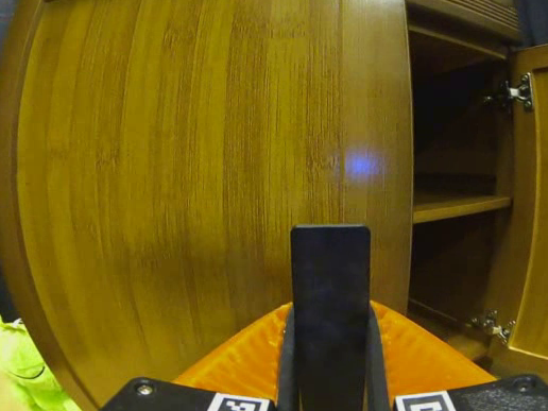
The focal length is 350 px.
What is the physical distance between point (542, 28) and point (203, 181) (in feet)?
4.514

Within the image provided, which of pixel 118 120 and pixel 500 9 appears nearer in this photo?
pixel 118 120

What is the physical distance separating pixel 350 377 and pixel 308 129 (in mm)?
122

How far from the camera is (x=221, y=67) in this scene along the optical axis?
0.145 m

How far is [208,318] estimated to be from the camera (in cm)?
17.2

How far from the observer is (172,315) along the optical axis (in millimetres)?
175

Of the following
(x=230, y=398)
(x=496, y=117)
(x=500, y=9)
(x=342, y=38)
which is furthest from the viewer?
(x=496, y=117)

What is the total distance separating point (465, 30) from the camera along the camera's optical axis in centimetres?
27.6

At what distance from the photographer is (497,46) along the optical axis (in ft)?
0.985

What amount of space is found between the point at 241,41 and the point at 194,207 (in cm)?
9.1

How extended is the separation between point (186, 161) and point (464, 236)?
45.3 centimetres

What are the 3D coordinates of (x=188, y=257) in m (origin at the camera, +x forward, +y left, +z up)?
(0.165, 0.043, -0.030)

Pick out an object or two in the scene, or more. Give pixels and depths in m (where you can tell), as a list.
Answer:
- small green toy [23,366]
- dark door handle [331,319]: 0.117 m

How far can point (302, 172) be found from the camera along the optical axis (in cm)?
15.5

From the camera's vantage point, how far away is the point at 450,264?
49.9cm

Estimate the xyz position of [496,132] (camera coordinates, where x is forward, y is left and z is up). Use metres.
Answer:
(0.364, -0.289, 0.101)

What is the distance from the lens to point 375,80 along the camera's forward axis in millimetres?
141

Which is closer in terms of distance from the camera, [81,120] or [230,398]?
[230,398]
